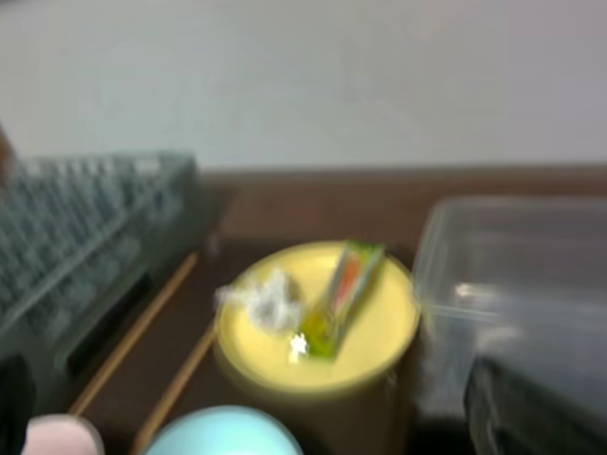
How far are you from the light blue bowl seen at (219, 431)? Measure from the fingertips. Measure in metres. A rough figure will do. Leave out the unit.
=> 0.24
